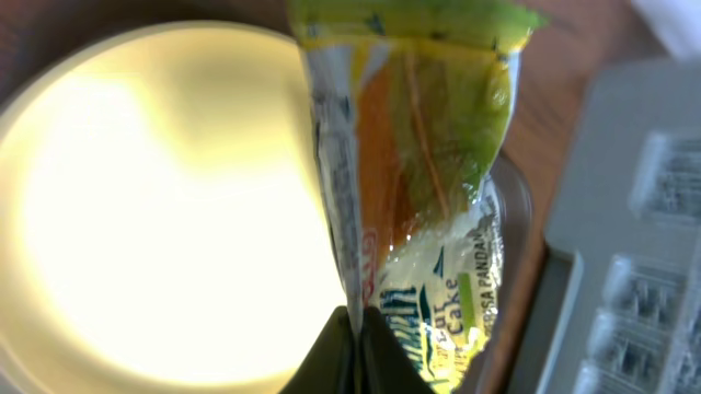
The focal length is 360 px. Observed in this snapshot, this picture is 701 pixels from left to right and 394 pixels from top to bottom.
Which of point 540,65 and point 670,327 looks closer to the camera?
point 670,327

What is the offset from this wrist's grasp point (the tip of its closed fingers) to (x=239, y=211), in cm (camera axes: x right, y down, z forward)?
(-5.5, -2.7, 8.0)

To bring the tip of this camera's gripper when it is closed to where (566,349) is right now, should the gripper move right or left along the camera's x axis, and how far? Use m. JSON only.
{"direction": "right", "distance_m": 0.160}

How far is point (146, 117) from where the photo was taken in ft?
0.482

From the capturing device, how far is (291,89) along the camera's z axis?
16.6 centimetres

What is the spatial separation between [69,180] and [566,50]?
1.123 ft

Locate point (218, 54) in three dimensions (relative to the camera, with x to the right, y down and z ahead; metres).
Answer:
(-0.057, -0.061, 0.150)

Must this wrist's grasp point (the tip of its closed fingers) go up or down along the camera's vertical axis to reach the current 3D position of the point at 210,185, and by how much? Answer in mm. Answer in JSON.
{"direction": "up", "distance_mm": 39}

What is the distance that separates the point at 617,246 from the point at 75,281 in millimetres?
326

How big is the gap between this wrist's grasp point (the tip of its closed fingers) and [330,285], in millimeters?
110

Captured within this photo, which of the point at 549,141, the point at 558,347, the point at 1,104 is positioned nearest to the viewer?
the point at 1,104

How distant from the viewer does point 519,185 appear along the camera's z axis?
10.85 inches

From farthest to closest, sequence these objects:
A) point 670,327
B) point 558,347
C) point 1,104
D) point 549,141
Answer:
point 549,141, point 558,347, point 670,327, point 1,104

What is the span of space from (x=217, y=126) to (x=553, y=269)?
278mm

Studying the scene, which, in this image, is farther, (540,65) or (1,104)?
(540,65)

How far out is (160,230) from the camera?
0.523ft

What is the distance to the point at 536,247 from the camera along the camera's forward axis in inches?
11.75

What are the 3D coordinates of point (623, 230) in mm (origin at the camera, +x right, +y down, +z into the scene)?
(196, 24, 256)

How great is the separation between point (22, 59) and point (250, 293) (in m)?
0.133

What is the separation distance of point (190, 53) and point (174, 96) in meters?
0.019

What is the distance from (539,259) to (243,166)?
25.9 cm

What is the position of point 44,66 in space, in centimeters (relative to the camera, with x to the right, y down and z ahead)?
(-11.7, -5.0, 13.4)

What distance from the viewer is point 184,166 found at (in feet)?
0.522

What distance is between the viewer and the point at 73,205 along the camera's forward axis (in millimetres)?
143

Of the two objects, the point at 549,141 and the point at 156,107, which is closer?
the point at 156,107

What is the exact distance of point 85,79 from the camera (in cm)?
12.7

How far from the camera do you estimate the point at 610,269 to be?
25.5 cm
